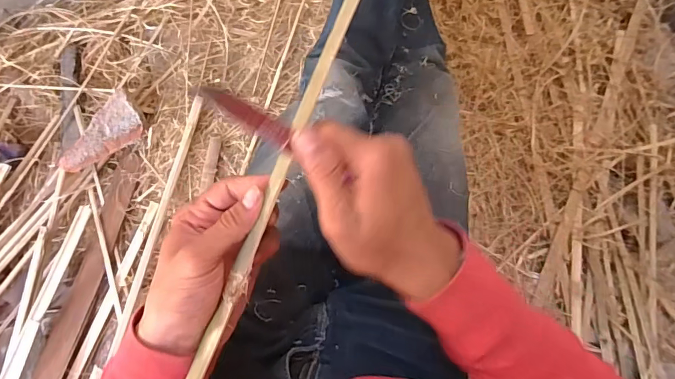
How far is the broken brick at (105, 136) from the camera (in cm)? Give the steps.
Endpoints: (125, 94), (62, 170)
Physical size: about 19.5 cm
Size in the image = sqrt((125 - 62)^2 + (170 - 94)^2) = 99 px
Focal length: about 430 px
Distance from the camera = focal length * physical size / size in the image = 430 * 19.5 / 99 = 84.7 cm
